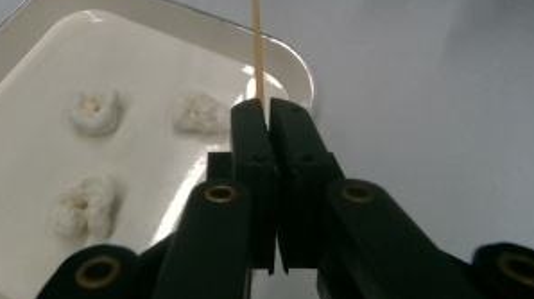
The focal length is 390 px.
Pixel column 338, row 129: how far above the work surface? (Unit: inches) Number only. 0.0
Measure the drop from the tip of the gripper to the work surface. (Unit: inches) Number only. 2.2
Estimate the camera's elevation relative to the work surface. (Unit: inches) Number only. 6.3
